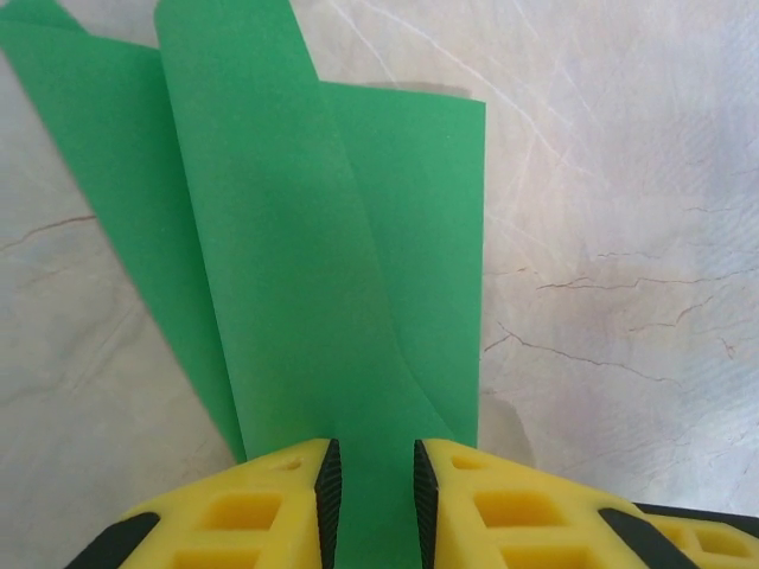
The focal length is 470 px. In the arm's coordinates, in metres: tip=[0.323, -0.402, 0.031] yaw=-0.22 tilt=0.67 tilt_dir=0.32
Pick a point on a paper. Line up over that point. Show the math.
Paper: at (336, 195)
Spot straight below the gripper: (345, 440)
Error right in the picture ≈ -0.004 m
Error up in the picture ≈ 0.052 m
Picture right, in the arm's axes = (cos(yaw), sin(yaw)) = (cos(-0.22), sin(-0.22)) = (0.976, -0.218)
Picture up, in the arm's axes = (-sin(yaw), cos(yaw)) = (0.218, 0.976)
Move = error right × picture right + error up × picture up = -0.004 × (0.976, -0.218) + 0.052 × (0.218, 0.976) = (0.007, 0.052) m
New position = tip + move = (0.323, -0.402) + (0.007, 0.052) = (0.330, -0.350) m
Length of the move = √(0.007² + 0.052²) = 0.052 m
Lined up to begin with (within 0.02 m)? 0.052 ≥ 0.02, so no
